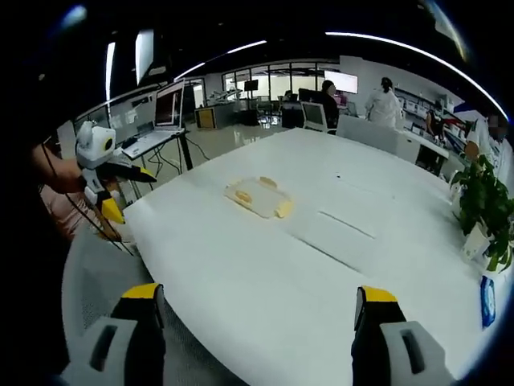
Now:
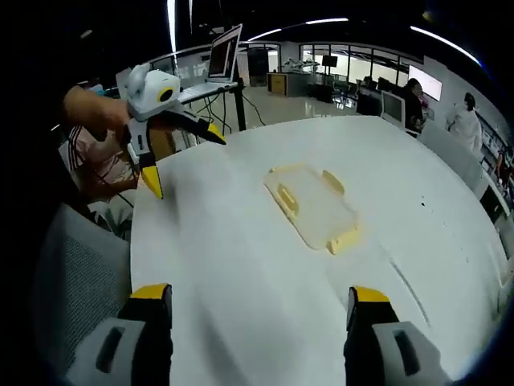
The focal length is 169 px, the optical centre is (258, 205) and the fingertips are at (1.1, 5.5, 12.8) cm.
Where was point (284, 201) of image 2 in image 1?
[242, 199]
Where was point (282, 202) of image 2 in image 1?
[240, 200]
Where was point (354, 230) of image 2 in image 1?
[289, 202]
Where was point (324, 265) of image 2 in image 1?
[276, 224]
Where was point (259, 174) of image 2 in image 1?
[219, 191]
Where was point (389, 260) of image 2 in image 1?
[318, 211]
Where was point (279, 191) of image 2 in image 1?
[237, 195]
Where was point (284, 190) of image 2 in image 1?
[241, 193]
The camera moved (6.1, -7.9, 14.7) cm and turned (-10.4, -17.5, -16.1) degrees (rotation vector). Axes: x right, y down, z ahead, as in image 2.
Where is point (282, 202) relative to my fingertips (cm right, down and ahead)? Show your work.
Match in image 1: (240, 200)
Lens distortion: small
Corrected for the turn = (240, 200) rotated by (10.4, 17.5, 16.1) degrees = (298, 171)
Shift in y = 171 - 202 = -31 px
Pixels from centre = 171 - 205 = -34 px
Depth = (focal length · move down - pixels from centre · move ahead) / shift = (169 · (-7.9) - (-34) · 14.7) / (-31) = (-1335.1 - (-499.8)) / (-31) = -835.3 / (-31) = 26.9 cm
Right of the camera = (x - centre x) · depth / focal length = (282 - 258) · 26.9 / 169 = 3.8 cm
Down from the camera = (y - centre y) · depth / focal length = (202 - 205) · 26.9 / 169 = -0.5 cm
From the fingertips = (right, down, depth) - fingertips = (3.8, -0.5, 26.9) - (1.1, 5.5, 12.8) = (2.7, -6.0, 14.1) cm
Between the fingers? no
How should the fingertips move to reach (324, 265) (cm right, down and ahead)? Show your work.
Match in image 1: (276, 224)
Lens distortion: too large to triangulate
Depth by eye ≈ 20.4 cm
Right of the camera ≈ 8.8 cm
Down from the camera ≈ 8.1 cm
From the fingertips = (right, down, depth) - fingertips = (8.8, 8.1, 20.4) - (1.1, 5.5, 12.8) = (7.7, 2.6, 7.6) cm
Between the fingers? no
